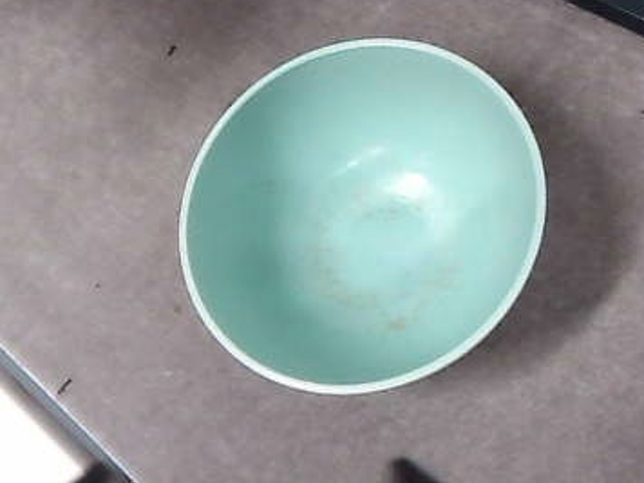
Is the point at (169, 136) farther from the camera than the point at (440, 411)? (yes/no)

Yes.

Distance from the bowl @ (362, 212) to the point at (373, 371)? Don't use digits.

Seventy-two millimetres.

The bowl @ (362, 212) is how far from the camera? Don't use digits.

Three hundred nineteen millimetres.

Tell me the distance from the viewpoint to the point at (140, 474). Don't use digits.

Three hundred sixteen millimetres.

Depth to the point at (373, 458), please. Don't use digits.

Two hundred ninety-four millimetres.

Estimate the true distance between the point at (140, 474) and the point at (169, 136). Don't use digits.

One hundred forty-six millimetres.

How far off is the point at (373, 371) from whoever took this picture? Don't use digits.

Two hundred seventy-three millimetres.

